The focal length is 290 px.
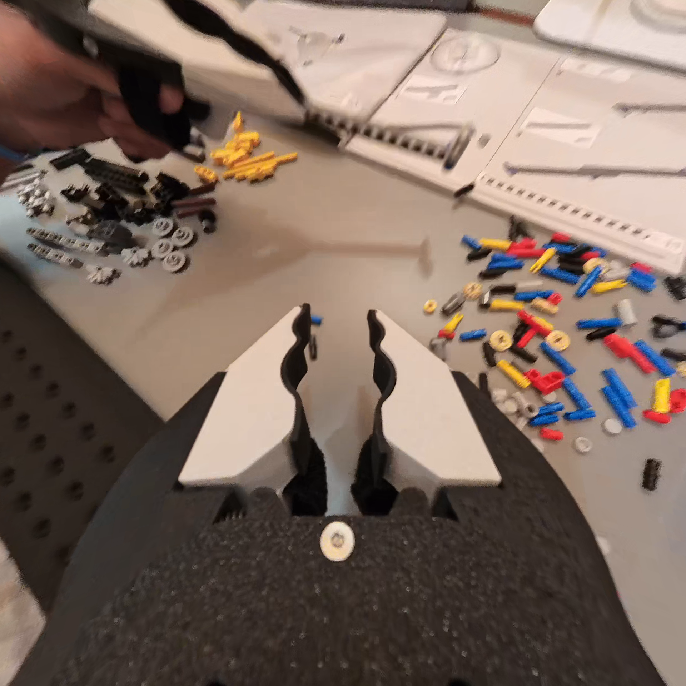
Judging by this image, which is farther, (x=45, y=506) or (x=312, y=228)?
(x=312, y=228)

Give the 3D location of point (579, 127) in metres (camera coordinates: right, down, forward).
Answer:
(0.197, -0.179, 0.239)

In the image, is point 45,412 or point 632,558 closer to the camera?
point 632,558

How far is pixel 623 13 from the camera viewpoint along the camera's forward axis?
282mm

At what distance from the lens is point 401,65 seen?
0.28 metres

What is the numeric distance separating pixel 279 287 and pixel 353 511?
16.0cm

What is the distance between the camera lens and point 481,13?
1.030ft

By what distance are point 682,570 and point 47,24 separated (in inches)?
15.32

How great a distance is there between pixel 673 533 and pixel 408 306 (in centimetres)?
18.2

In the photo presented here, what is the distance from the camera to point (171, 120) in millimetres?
171

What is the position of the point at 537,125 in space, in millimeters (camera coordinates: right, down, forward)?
(165, -185, 245)

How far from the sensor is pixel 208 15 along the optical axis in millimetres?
155

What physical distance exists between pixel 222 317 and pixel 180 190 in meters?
0.14

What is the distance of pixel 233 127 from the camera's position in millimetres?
295

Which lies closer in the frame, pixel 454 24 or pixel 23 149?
pixel 23 149

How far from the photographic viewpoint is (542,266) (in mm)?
202

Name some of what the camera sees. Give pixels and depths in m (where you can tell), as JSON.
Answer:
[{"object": "dark perforated mat", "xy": [55, 408], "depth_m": 0.183}, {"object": "loose blue pin", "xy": [316, 320]}, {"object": "beam", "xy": [389, 139], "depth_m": 0.175}]

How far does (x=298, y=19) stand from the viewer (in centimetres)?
34.7
